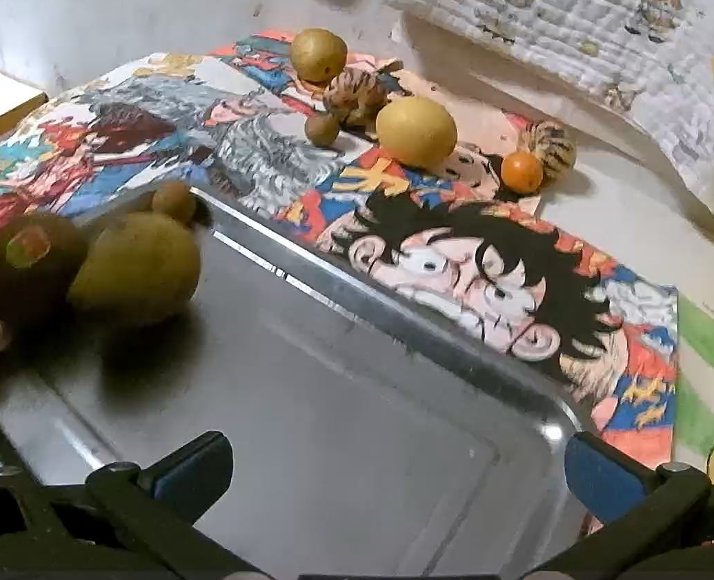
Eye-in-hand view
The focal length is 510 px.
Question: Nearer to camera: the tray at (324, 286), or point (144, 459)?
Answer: Point (144, 459)

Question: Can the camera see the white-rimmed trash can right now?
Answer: No

